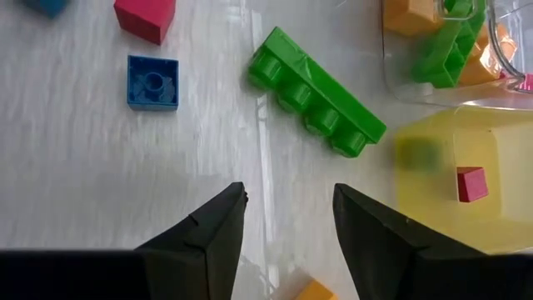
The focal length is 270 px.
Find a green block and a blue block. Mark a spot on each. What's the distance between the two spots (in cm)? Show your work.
Green block: at (284, 71), depth ≈ 21.0 cm
Blue block: at (152, 72), depth ≈ 18.1 cm
Difference in the image plane ≈ 9.1 cm
Depth difference = 21.0 − 18.1 = 2.9 cm
Straight-line distance = √(difference in the image plane² + depth difference²) = √(9.1² + 2.9²) = 9.6 cm
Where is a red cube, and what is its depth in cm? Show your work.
Pixel: (472, 187)
Edges: (471, 166), (474, 200)
Size in pixels = √((474 − 471)² + (200 − 166)²) = 34 px
Actual size ≈ 3.5 cm
Depth = focal length × actual size / size in pixels = 270 × 3.5 / 34 = 27.8 cm
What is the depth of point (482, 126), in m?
0.325
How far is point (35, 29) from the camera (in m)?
0.178
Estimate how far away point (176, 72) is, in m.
0.185
